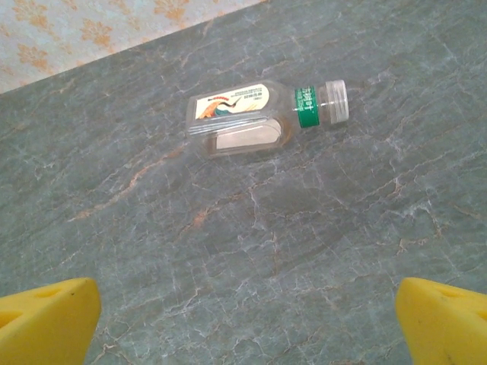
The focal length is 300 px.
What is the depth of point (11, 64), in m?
0.549
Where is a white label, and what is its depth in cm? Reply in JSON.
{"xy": [251, 98], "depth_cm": 29.0}
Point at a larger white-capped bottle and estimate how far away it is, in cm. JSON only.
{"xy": [253, 117], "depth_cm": 28.4}
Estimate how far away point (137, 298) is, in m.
0.297
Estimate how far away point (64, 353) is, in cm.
7.7
